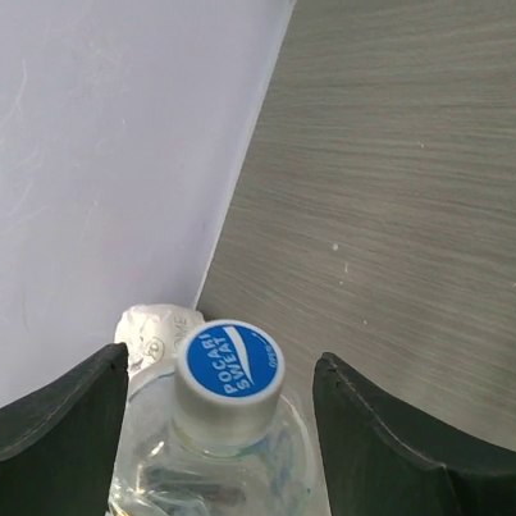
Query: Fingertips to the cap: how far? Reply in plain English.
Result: From the fingertips, the distance to the cap comes to 19 millimeters.
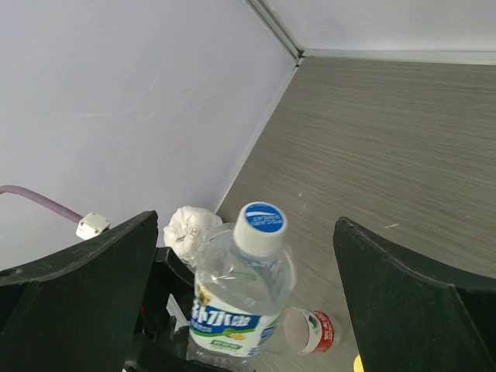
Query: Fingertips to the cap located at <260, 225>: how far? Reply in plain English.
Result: From the fingertips, the distance to the cap located at <260, 225> comes to 33 millimeters.
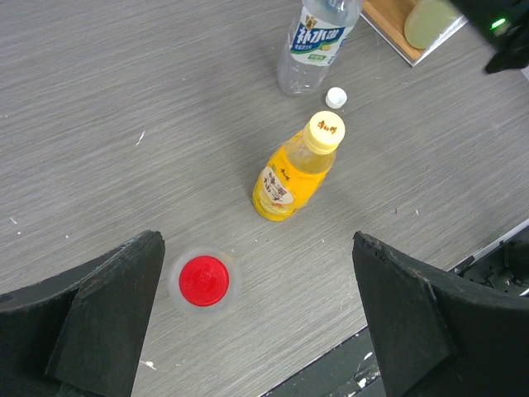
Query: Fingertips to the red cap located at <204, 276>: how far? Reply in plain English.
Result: From the fingertips, the distance to the red cap located at <204, 276> comes to 240 millimeters.
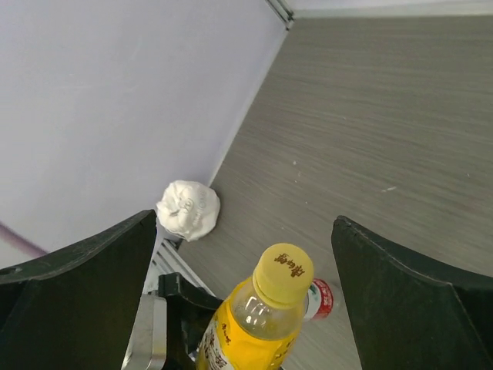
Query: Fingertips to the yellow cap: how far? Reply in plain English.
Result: From the fingertips, the distance to the yellow cap comes to 37 millimeters.
